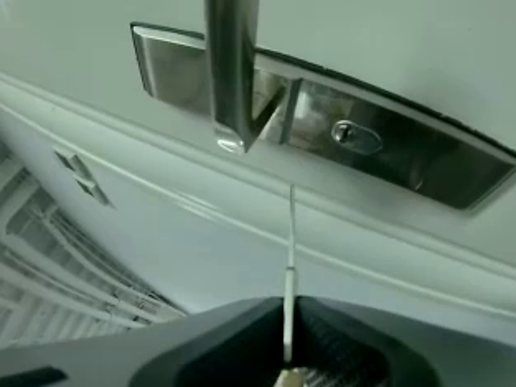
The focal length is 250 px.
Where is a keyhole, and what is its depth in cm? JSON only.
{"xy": [345, 135], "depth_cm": 18.0}
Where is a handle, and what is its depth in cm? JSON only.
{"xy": [231, 12], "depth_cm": 9.0}
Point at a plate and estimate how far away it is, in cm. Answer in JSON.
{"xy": [408, 139], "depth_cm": 16.4}
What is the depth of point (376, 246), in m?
0.286
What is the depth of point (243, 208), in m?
0.307
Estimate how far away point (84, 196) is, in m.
0.663
